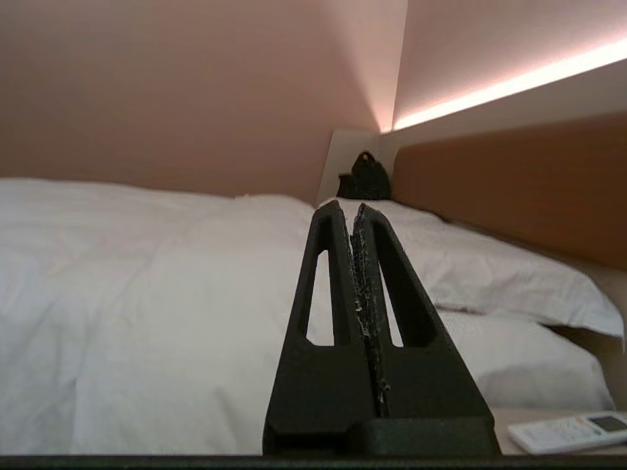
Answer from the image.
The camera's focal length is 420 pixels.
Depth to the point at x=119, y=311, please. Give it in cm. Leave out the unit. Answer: 60
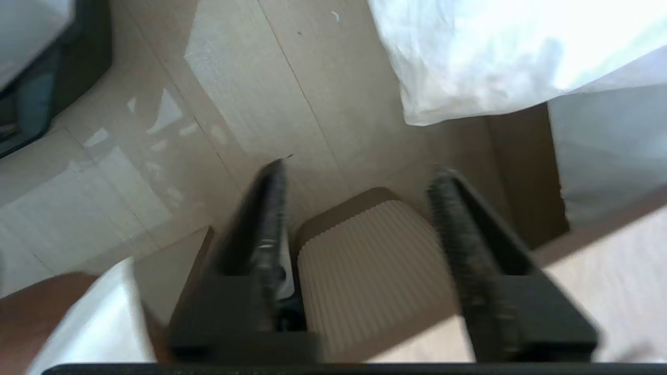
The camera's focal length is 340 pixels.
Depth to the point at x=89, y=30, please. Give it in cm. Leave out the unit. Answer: 40
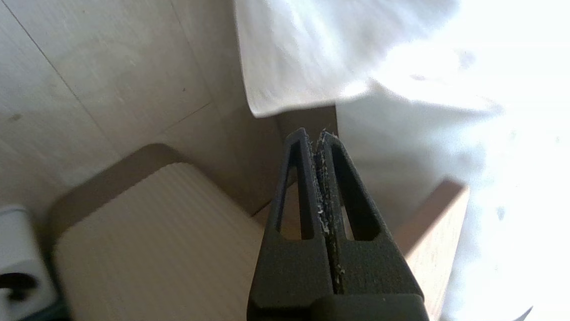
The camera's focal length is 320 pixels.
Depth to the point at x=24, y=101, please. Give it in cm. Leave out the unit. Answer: 47
